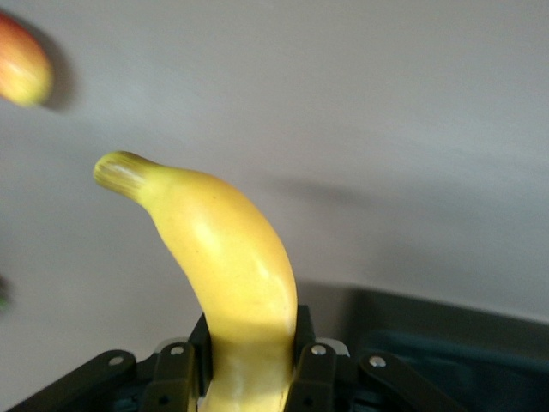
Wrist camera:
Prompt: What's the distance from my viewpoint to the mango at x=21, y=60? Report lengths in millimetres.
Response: 265mm

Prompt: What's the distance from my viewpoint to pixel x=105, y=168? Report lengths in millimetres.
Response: 136mm

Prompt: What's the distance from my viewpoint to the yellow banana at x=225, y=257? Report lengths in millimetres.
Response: 124mm

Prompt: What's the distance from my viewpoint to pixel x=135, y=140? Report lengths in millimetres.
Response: 311mm

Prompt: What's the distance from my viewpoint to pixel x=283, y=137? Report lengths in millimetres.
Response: 308mm

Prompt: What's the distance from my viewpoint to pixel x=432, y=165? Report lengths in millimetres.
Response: 309mm

